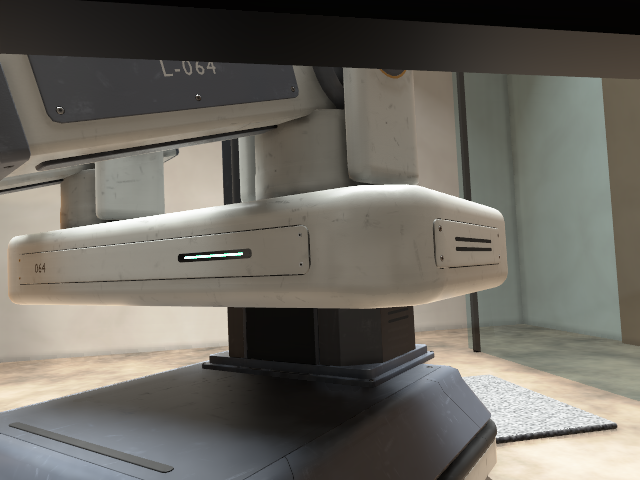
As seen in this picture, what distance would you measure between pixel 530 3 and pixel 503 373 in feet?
5.884

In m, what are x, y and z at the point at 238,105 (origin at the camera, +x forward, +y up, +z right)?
(0.355, 0.099, -0.060)

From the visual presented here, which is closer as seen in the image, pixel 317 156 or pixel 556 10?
pixel 556 10

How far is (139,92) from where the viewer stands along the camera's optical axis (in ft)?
0.989

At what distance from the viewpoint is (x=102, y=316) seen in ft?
8.259

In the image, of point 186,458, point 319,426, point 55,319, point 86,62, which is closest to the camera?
point 86,62

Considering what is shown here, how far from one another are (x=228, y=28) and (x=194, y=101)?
0.234m

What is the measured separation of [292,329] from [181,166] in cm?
218.2

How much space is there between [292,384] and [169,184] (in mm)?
2219

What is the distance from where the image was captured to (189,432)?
443 mm

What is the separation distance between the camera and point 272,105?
1.238 ft

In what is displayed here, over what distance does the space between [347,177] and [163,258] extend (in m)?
0.185

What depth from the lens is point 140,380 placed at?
0.670 m

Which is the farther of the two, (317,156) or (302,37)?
(317,156)

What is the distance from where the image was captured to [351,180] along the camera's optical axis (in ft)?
1.338

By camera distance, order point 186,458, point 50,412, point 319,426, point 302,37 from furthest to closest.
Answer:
1. point 50,412
2. point 319,426
3. point 186,458
4. point 302,37

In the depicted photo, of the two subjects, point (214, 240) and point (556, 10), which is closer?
point (556, 10)

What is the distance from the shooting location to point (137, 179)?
1.950 feet

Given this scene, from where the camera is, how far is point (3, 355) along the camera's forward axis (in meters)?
2.415

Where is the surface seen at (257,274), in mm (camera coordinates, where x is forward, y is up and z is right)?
(381, -27, -49)

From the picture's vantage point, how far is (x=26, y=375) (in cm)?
205.9

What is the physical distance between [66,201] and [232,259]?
1.084 feet

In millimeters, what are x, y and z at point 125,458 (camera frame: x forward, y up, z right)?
(383, -173, -154)
